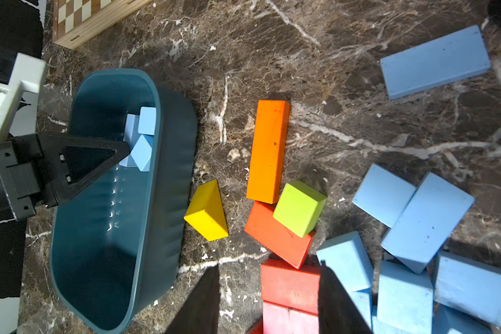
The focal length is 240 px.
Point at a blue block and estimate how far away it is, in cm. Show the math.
Position in the image: (452, 58)
Opposite edges: (427, 42), (441, 85)
Span in pixels = sqrt((441 - 427)^2 + (85 - 42)^2) = 45 px
Real span ≈ 3.1 cm
Distance from the camera = focal length * real span / span in pixels = 240 * 3.1 / 45 = 16.5 cm
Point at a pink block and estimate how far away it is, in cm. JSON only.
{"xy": [289, 326], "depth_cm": 19.8}
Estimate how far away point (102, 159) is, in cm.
29.1
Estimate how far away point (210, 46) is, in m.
0.284
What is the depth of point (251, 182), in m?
0.227
